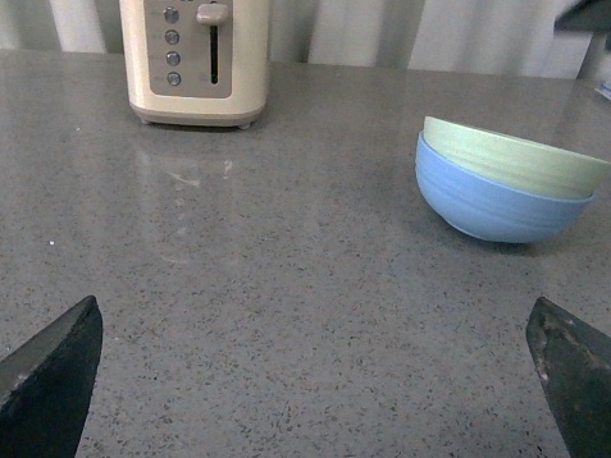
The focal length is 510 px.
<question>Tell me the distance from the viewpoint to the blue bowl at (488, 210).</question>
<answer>~0.345 m</answer>
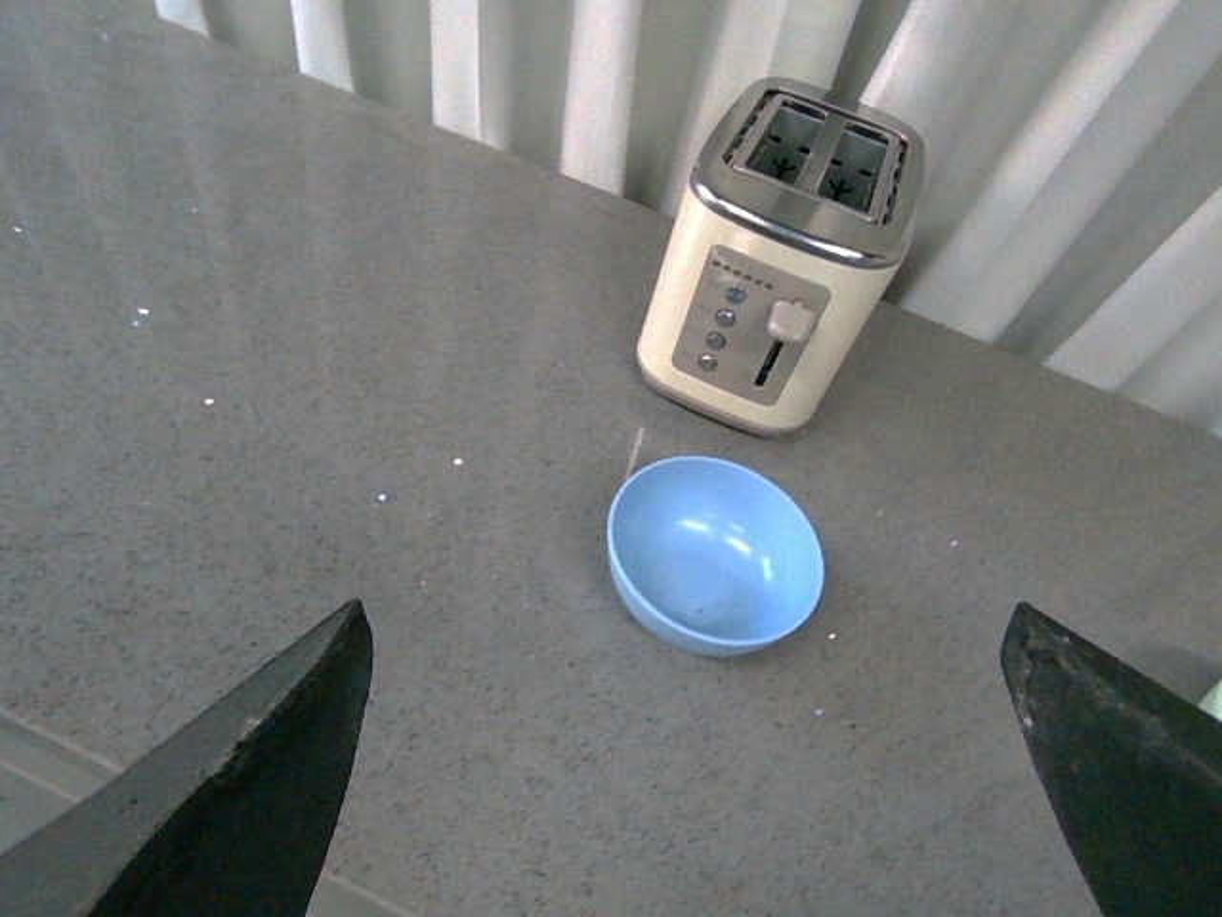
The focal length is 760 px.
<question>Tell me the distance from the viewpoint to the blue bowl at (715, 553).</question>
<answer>~0.510 m</answer>
